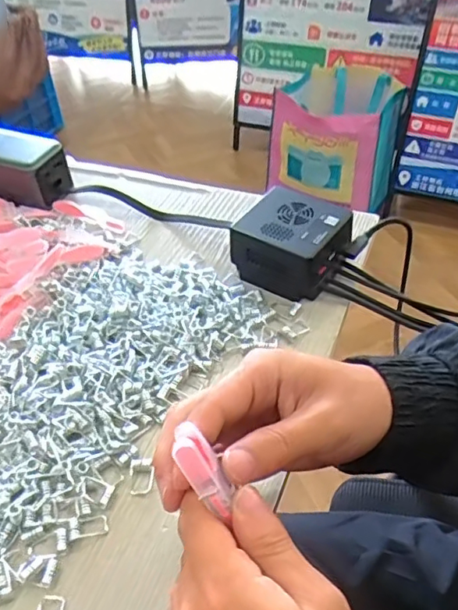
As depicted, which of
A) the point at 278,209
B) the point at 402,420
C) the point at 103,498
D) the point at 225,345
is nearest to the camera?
the point at 402,420

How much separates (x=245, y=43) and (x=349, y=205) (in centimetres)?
60.3

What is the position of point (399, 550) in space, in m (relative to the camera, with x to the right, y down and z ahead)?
(0.151, 0.217, 0.465)

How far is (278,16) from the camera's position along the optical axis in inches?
69.76

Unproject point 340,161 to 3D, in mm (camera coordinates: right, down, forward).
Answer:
(312, -391, 1617)

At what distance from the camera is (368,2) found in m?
1.669

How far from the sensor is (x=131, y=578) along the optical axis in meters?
0.304

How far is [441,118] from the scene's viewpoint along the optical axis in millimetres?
1565

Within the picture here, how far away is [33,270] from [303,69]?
1546 mm

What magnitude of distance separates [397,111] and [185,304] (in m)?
1.368

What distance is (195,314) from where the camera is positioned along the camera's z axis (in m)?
0.443

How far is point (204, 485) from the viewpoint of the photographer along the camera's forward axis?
230 millimetres

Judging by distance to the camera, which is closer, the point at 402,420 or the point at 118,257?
the point at 402,420

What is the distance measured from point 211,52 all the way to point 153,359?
203.9 cm

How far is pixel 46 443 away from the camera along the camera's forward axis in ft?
1.179

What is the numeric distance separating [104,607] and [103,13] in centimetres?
237.0

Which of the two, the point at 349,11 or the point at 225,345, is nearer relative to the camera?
the point at 225,345

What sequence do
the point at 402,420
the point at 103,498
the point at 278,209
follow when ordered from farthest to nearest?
1. the point at 278,209
2. the point at 103,498
3. the point at 402,420

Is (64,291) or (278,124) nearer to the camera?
(64,291)

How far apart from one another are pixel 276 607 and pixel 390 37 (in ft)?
5.971

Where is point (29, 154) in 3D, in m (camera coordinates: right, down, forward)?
(-0.186, -0.136, 0.551)

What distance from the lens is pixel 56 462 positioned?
0.351 meters

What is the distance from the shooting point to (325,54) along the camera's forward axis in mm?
1807
